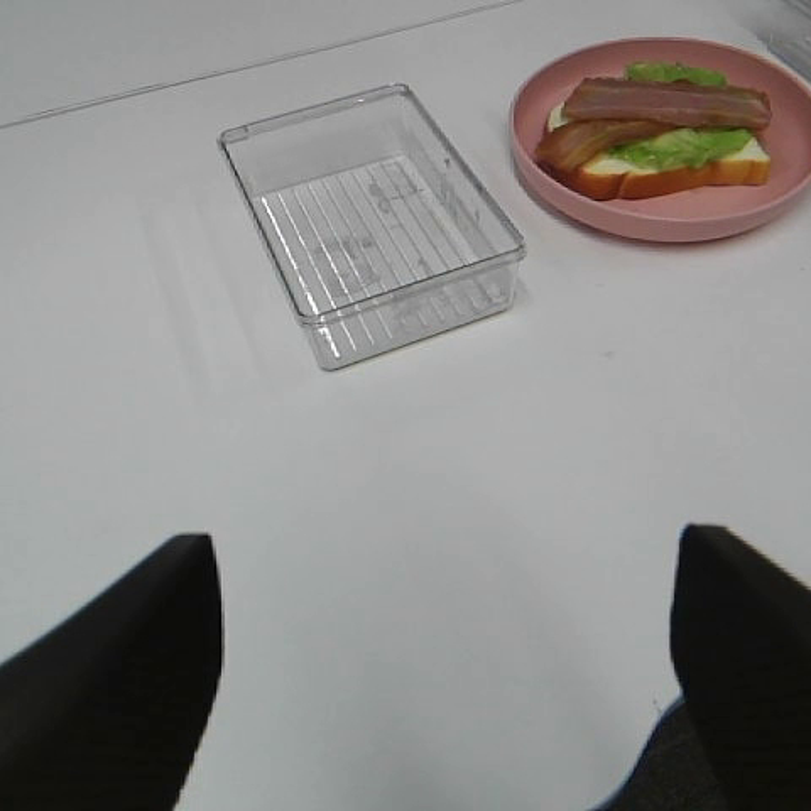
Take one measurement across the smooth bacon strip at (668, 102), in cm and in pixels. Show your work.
Physical span: about 13.4 cm
Edges: (568, 98), (769, 108)
Span in pixels = sqrt((769 - 568)^2 + (108 - 98)^2) = 201 px
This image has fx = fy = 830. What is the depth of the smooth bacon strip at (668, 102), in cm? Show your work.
Depth = focal length * physical span / span in pixels = 830 * 13.4 / 201 = 55.3 cm
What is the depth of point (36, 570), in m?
0.398
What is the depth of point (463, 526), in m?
0.403
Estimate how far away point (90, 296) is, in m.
0.518
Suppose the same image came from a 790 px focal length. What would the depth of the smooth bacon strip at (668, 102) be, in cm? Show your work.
Depth = focal length * physical span / span in pixels = 790 * 13.4 / 201 = 52.7 cm
